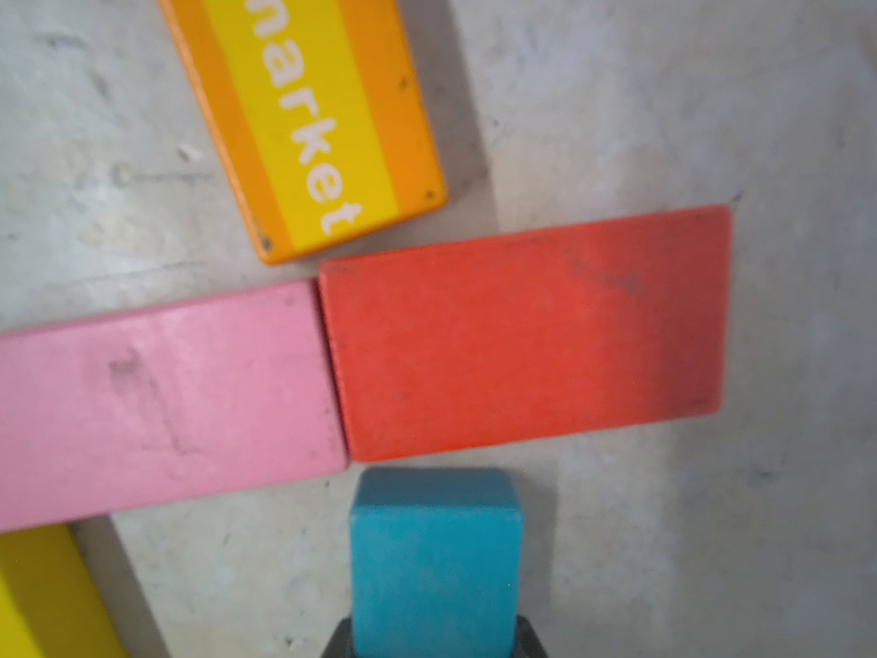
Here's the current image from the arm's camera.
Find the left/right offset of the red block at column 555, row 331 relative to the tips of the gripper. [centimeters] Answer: right by 1.7
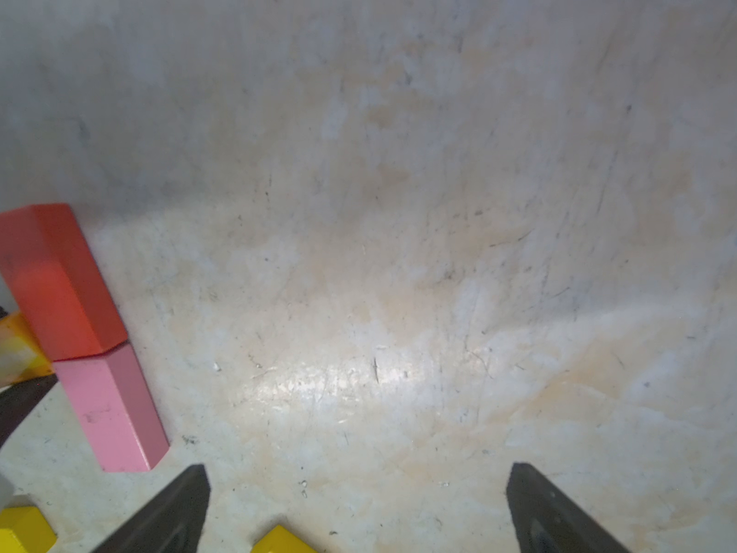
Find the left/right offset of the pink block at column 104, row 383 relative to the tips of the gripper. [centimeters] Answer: left by 11.8
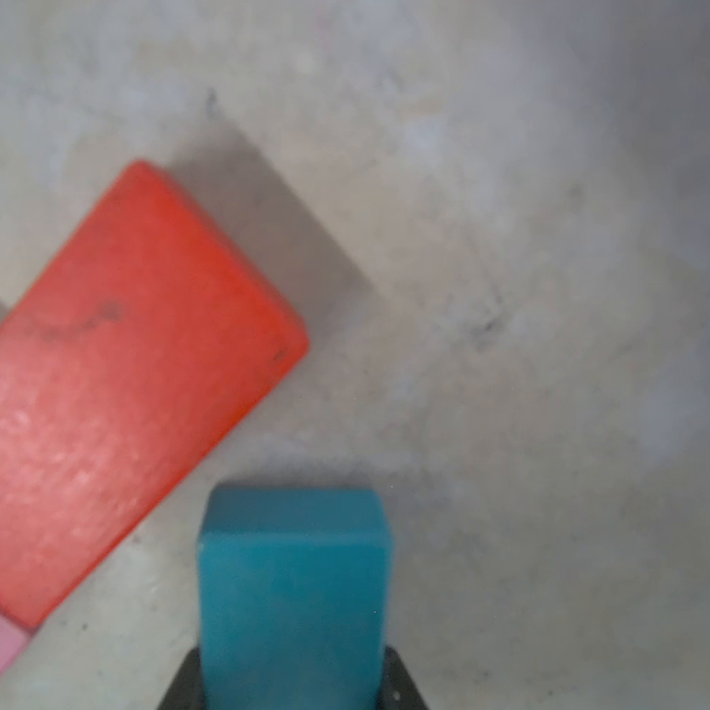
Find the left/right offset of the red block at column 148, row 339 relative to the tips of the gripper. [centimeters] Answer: left by 1.9
